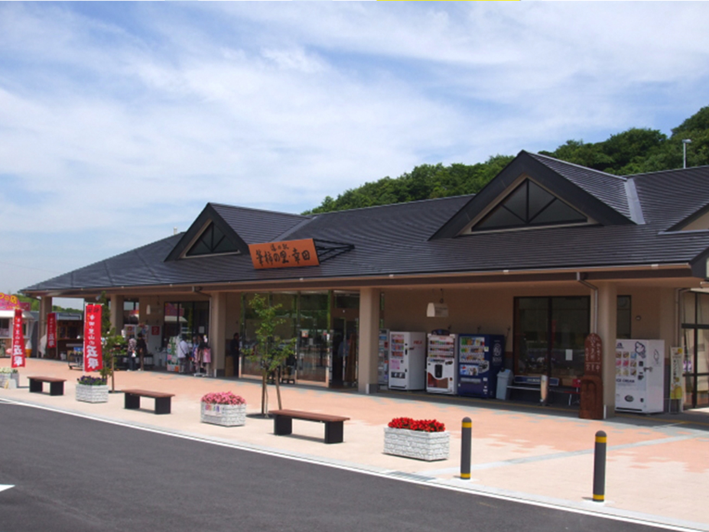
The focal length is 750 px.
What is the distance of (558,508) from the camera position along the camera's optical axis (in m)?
8.69

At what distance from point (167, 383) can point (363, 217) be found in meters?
9.57

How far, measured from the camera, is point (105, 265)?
37594mm

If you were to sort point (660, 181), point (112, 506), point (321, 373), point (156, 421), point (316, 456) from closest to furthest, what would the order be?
point (112, 506) < point (316, 456) < point (156, 421) < point (660, 181) < point (321, 373)

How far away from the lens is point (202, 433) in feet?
46.1

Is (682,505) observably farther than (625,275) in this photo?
No

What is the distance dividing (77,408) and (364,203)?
50.6 m

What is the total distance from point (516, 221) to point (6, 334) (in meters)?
29.0

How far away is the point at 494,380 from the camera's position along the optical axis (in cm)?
2161

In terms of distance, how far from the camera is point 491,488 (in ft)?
31.4

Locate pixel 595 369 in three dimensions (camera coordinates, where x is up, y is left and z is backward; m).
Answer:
(-2.32, -5.42, -16.92)

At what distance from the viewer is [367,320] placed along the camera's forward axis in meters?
22.0

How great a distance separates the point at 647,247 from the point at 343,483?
966 cm

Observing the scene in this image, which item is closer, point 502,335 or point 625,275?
point 625,275

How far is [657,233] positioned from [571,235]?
2.26 metres

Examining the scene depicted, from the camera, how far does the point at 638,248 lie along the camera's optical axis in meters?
16.3

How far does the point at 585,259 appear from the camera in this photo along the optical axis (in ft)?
54.6

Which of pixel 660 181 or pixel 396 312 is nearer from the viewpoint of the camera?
pixel 660 181

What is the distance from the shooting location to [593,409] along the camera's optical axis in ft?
55.7

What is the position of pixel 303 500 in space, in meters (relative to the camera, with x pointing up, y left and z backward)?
(-2.68, 0.58, -8.59)

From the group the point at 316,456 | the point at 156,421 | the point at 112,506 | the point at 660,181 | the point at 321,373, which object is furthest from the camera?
the point at 321,373

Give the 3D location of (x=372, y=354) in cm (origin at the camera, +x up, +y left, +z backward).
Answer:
(-261, -53, -2205)

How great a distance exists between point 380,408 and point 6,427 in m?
8.53
